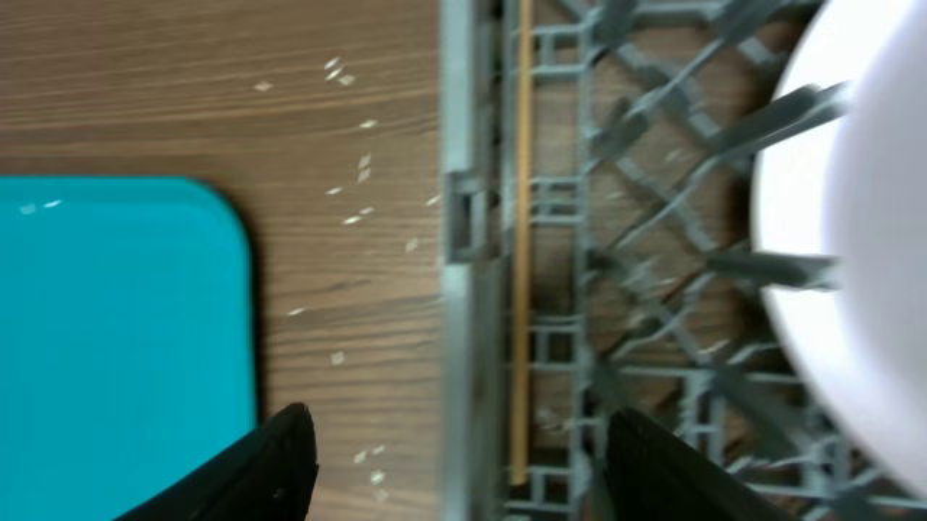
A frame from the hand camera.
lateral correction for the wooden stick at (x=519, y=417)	right
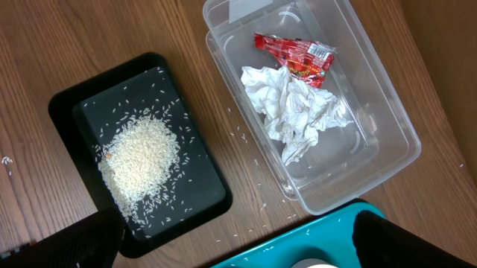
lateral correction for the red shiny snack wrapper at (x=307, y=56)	right
